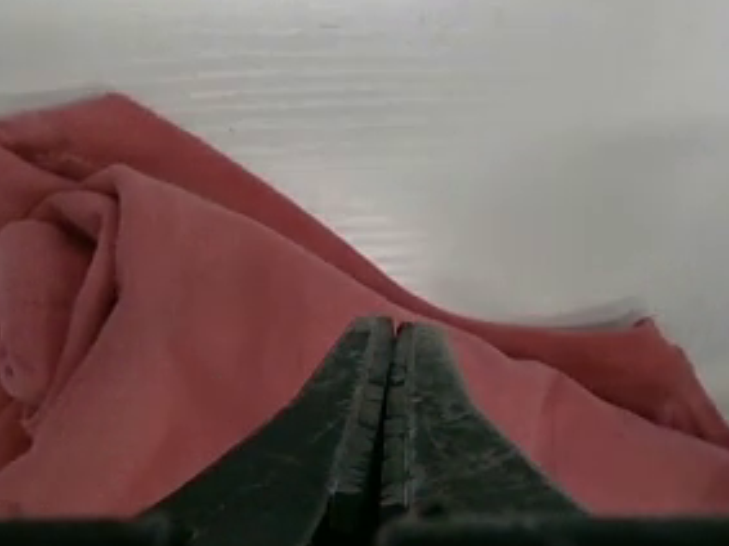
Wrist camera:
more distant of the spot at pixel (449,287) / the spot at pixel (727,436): The spot at pixel (727,436)
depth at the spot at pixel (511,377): 29.6 centimetres
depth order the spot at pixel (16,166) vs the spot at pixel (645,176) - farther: The spot at pixel (645,176)
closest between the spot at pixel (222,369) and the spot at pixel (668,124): The spot at pixel (222,369)
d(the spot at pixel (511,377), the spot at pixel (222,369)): 10.1 centimetres
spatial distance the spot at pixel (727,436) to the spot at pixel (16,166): 25.5 centimetres
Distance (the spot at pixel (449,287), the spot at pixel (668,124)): 9.3 centimetres
